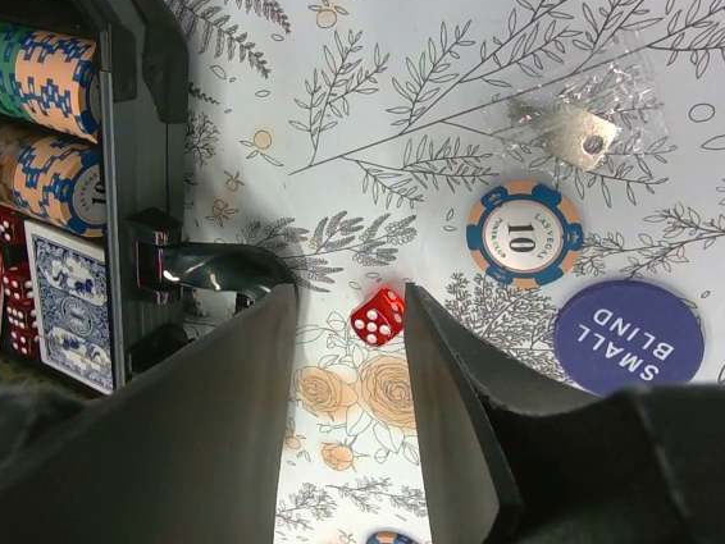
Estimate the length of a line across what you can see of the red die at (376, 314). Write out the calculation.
True size ≈ 1.7 cm
Opposite edges: (366, 302), (394, 335)
Size in pixels = sqrt((394 - 366)^2 + (335 - 302)^2) = 43 px
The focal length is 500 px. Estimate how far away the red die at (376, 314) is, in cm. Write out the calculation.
Depth = focal length * true size / size in pixels = 500 * 1.7 / 43 = 19.8 cm
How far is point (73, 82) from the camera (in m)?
0.179
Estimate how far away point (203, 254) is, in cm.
20.4
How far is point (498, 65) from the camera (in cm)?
16.7
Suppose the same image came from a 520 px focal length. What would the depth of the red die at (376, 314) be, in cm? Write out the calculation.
Depth = focal length * true size / size in pixels = 520 * 1.7 / 43 = 20.6 cm
